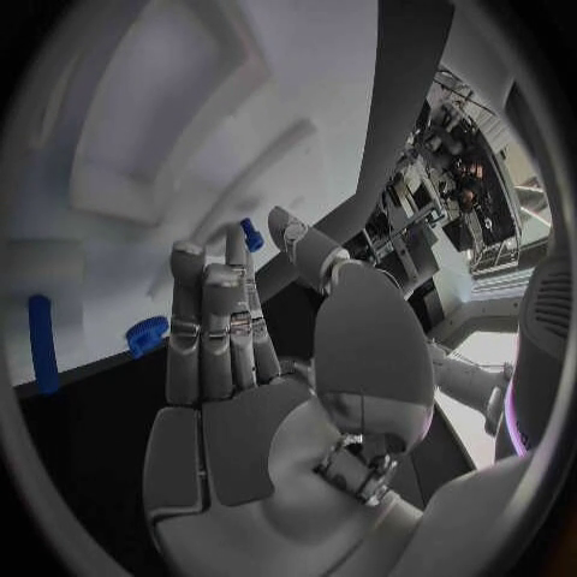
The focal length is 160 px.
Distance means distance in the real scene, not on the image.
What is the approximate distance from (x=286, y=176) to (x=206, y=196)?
60 mm

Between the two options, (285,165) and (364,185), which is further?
(364,185)

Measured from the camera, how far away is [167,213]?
7.6cm

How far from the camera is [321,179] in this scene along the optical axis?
0.460 feet

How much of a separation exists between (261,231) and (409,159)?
134.2 centimetres

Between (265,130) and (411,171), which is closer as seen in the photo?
(265,130)

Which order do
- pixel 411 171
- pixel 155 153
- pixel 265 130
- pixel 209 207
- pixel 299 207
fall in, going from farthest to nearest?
pixel 411 171, pixel 299 207, pixel 209 207, pixel 265 130, pixel 155 153

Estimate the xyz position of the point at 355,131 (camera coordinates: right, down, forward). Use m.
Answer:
(0.057, -0.101, 0.100)

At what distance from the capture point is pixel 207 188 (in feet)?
0.265

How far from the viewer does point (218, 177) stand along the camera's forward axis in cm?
7.9

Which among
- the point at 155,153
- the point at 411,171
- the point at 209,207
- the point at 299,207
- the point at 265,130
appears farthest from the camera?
the point at 411,171

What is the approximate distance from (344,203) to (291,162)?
0.175 m

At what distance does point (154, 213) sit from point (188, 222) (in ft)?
0.084

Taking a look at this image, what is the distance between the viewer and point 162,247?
0.093m

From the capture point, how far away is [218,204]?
9.7 centimetres

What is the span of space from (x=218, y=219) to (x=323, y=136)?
0.090 metres

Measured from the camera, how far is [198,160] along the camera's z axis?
0.207 ft

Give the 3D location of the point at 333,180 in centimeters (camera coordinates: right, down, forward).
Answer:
(5.3, -9.1, 15.3)

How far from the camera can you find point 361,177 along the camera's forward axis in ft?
0.611

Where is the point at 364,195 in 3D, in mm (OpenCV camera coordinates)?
(146, -133, 253)

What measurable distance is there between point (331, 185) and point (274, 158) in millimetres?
94

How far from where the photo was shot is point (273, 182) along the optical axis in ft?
0.353
